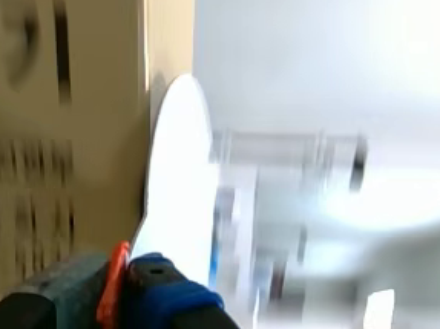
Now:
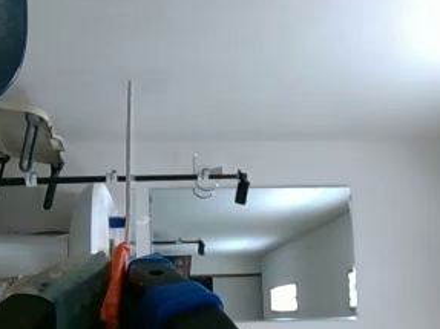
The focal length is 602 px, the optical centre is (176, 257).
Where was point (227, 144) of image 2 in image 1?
[344, 135]
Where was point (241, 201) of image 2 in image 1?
[355, 187]
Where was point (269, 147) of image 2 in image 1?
[388, 141]
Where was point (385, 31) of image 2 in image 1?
out of view
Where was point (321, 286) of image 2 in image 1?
[429, 293]
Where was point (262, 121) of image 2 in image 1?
[385, 111]
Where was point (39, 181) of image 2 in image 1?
hidden
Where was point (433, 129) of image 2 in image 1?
out of view
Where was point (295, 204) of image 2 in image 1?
[410, 203]
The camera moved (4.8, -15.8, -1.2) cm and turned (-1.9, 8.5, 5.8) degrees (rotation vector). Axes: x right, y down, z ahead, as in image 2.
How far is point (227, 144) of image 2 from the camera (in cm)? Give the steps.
Same point in image 1: (344, 135)
Lens distortion: small
Without the rotation = (344, 135) rotated by (1.9, -8.5, -5.8) degrees = (238, 106)
Parallax in y = 106 - 144 = -38 px
Pixels from centre = 106 - 257 = -151 px
Depth = (focal length * move down - pixels from centre * move ahead) / parallax = (602 * (-15.8) - (-151) * (-1.2)) / (-38) = (-9511.6 - 181.2) / (-38) = -9692.8 / (-38) = 255.1 cm
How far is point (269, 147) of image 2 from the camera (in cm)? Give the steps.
Same point in image 1: (388, 141)
Lens distortion: small
Without the rotation = (388, 141) rotated by (1.9, -8.5, -5.8) degrees = (280, 109)
Parallax in y = 109 - 147 = -38 px
Pixels from centre = 109 - 257 = -148 px
Depth = (focal length * move down - pixels from centre * move ahead) / parallax = (602 * (-15.8) - (-148) * (-1.2)) / (-38) = (-9511.6 - 177.6) / (-38) = -9689.2 / (-38) = 255.0 cm
